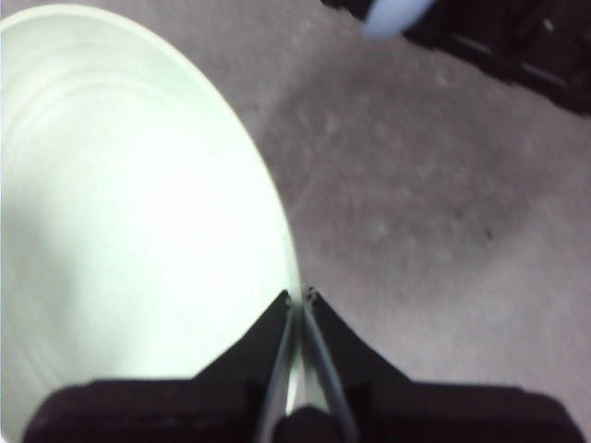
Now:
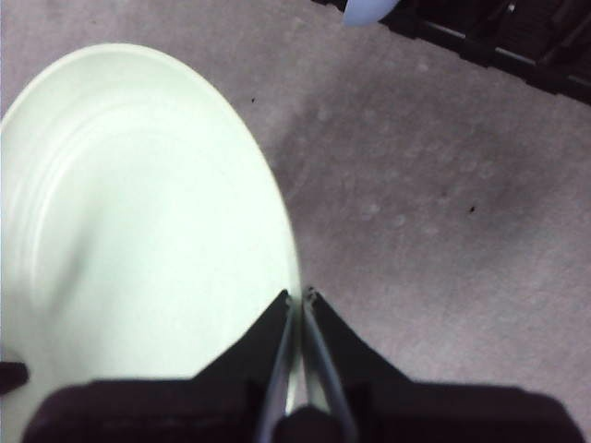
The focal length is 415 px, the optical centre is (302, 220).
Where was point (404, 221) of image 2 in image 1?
[414, 244]
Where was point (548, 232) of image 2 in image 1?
[569, 263]
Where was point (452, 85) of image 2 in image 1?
[471, 101]
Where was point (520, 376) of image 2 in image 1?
hidden
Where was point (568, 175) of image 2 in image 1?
out of view
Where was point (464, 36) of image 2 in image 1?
[488, 51]
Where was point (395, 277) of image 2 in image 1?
[404, 303]
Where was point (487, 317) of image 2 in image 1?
[501, 350]
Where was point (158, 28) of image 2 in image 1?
[157, 25]
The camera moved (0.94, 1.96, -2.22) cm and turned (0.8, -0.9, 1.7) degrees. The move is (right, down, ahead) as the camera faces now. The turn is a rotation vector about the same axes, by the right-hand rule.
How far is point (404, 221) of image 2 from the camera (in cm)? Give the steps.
Same point in image 1: (414, 244)
Lens distortion: small
With the camera's turn undone = (414, 244) rotated by (-0.8, 0.9, -1.7) degrees = (422, 246)
Parallax in y = 246 - 221 = 25 px
Pixels from centre = 246 - 220 = 26 px
Depth = (focal length * move down - pixels from centre * move ahead) / parallax = (415 * 1.96 - 26 * (-2.22)) / 25 = (813.4 - (-57.72)) / 25 = 871.12 / 25 = 34.8 cm
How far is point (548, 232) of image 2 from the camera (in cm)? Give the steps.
Same point in image 1: (569, 263)
Lens distortion: small
With the camera's turn undone = (569, 263) rotated by (-0.8, 0.9, -1.7) degrees = (580, 261)
Parallax in x = 580 - 548 = 32 px
Pixels from centre = 580 - 302 = 278 px
Depth = (focal length * move right - pixels from centre * move ahead) / parallax = (415 * 0.94 - 278 * (-2.22)) / 32 = (390.1 - (-617.16)) / 32 = 1007.26 / 32 = 31.5 cm
